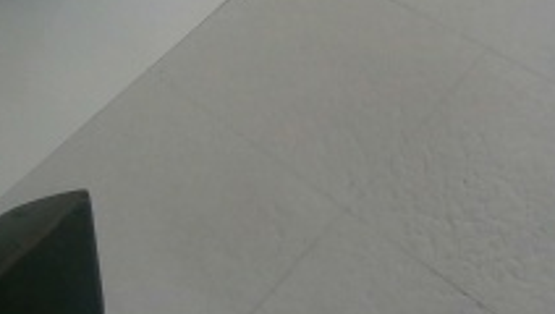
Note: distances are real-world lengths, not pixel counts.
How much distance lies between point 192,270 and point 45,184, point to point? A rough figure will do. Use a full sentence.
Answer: The vector from point 192,270 to point 45,184 has a length of 3 in.
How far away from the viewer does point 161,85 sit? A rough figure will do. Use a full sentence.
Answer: From the viewpoint of this photo, point 161,85 is 9 in away.
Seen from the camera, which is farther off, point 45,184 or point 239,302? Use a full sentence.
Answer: Of point 45,184 and point 239,302, the more remote from the camera is point 45,184.
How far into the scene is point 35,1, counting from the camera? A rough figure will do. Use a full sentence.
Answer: The image puts point 35,1 at a depth of 11 in.
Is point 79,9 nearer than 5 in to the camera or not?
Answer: no
